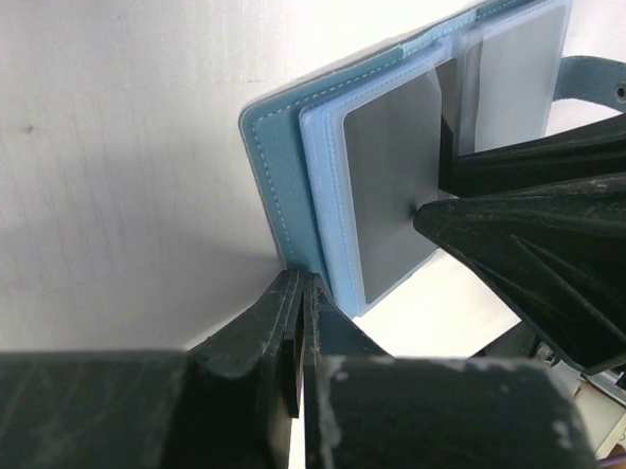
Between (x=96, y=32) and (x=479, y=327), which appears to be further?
(x=479, y=327)

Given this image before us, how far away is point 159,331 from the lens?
129 millimetres

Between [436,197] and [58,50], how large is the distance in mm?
138

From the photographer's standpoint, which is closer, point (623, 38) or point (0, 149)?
point (0, 149)

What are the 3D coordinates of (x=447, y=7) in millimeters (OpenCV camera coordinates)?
(46, -77, 139)

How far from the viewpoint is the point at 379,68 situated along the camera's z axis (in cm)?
12.8

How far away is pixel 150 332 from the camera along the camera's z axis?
0.127 meters

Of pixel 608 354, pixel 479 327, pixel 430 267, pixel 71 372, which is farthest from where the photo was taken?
pixel 479 327

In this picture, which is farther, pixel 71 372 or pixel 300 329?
pixel 300 329

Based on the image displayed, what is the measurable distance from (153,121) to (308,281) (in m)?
0.063

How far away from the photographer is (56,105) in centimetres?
8.6

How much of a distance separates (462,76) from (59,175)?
0.131 metres

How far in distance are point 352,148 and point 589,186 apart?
0.241 ft

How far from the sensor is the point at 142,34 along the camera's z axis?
0.090 meters

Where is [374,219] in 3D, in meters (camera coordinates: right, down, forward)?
(0.022, -0.005, 0.150)

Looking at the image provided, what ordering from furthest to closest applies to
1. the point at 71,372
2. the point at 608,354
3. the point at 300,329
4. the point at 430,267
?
the point at 430,267
the point at 608,354
the point at 300,329
the point at 71,372

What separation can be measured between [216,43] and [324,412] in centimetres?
9.4

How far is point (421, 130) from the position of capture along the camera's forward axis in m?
0.146

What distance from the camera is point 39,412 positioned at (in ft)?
0.103

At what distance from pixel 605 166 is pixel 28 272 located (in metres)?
0.176

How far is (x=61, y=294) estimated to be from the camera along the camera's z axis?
105 mm

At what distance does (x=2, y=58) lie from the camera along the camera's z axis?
0.256 ft

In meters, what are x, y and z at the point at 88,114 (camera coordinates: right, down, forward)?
(-0.049, -0.026, 0.091)
